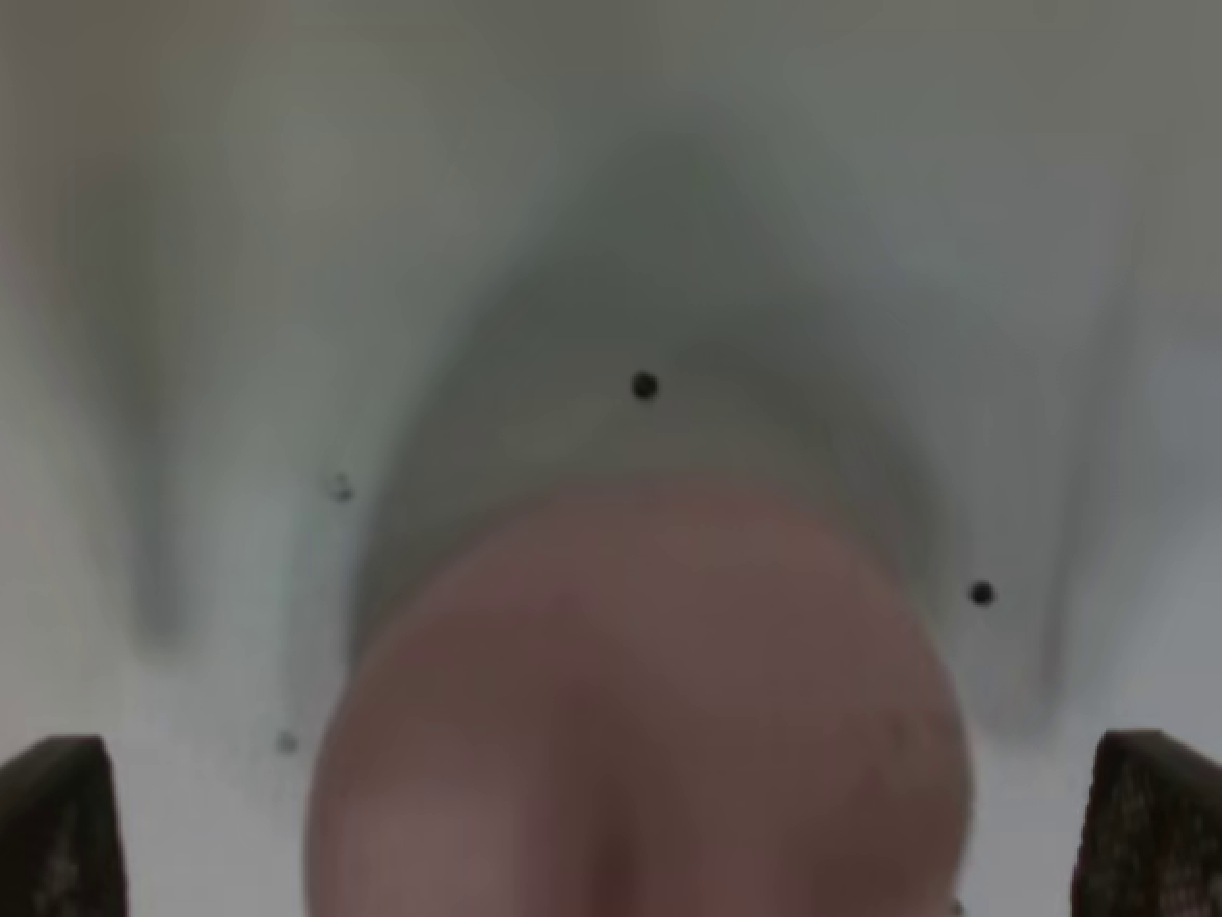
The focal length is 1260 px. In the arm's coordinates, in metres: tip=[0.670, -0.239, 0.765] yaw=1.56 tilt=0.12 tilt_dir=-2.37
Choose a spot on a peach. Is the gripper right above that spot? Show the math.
Peach: pixel (643, 751)
Spot straight below the gripper: (587, 816)
Gap right in the picture ≈ 0.005 m
Gap up in the picture ≈ 0.008 m
Picture right, in the arm's axes = (cos(yaw), sin(yaw)) = (cos(1.56), sin(1.56)) = (0.011, 1.000)
Picture up, in the arm's axes = (-sin(yaw), cos(yaw)) = (-1.000, 0.011)
Move = gap right · picture right + gap up · picture up = 0.005 · (0.011, 1.000) + 0.008 · (-1.000, 0.011) = (-0.008, 0.005) m
Goal = tip + move = (0.670, -0.239) + (-0.008, 0.005) = (0.662, -0.234) m
Length of the move = √((-0.008)² + 0.005²) = 0.009 m
Lined up (within 0.02 m)? 0.009 < 0.02, so yes
